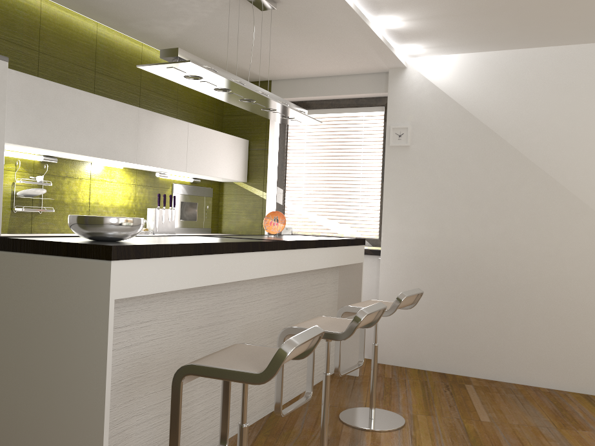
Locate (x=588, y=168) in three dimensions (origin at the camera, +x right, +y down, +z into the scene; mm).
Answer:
(2280, -428, 4504)

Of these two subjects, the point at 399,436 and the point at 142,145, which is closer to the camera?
the point at 399,436

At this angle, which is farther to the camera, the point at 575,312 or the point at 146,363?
the point at 575,312

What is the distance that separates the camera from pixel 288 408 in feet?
9.57

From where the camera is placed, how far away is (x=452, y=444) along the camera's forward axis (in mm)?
3316

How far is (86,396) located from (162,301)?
0.65 metres

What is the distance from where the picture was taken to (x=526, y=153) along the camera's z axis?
15.4 ft

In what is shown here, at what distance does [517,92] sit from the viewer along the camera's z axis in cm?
473

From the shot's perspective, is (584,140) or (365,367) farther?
(365,367)

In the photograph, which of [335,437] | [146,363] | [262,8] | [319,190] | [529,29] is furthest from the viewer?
[319,190]

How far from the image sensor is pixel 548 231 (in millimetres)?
4617

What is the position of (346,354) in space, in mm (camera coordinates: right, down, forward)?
(403, 1087, 4739)

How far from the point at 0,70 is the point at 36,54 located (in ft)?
2.73

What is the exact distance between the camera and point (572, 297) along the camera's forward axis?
14.9ft

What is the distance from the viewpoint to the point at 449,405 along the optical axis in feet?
13.2

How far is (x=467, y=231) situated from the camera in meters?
4.88

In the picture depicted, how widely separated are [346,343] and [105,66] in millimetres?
2937

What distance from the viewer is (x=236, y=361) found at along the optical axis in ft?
6.70

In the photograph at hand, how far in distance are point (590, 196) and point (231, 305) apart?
303 centimetres

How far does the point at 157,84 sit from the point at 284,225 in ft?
6.08

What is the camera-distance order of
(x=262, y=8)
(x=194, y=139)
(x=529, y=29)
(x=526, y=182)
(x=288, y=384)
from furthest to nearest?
(x=194, y=139) > (x=526, y=182) > (x=529, y=29) > (x=288, y=384) > (x=262, y=8)

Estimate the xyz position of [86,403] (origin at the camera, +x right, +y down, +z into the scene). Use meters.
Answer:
(-0.77, 0.66, 2.07)

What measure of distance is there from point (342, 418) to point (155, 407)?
1.43 meters
